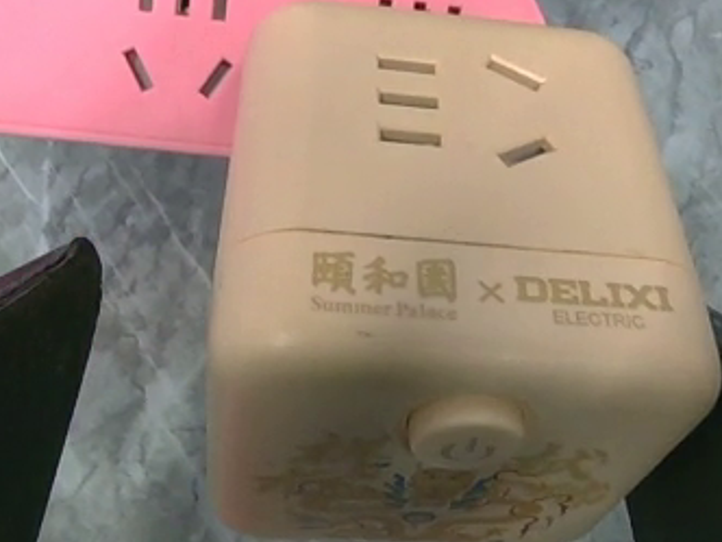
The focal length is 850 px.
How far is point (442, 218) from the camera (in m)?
0.095
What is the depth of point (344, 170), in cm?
9.8
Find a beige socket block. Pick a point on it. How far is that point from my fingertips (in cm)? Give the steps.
Where the fingertips would meet: at (341, 270), depth ≈ 14.9 cm
Beige socket block: at (462, 347), depth ≈ 8.6 cm
Forward = object depth - fingertip depth = 8.6 - 14.9 = -6.3 cm
Right of the fingertips ≈ 1.5 cm
Down from the fingertips ≈ 0.0 cm
Total distance = √(forward² + right² + down²) = √((-6.3)² + 1.5² + 0.0²) = 6.5 cm
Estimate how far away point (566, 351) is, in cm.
8.7
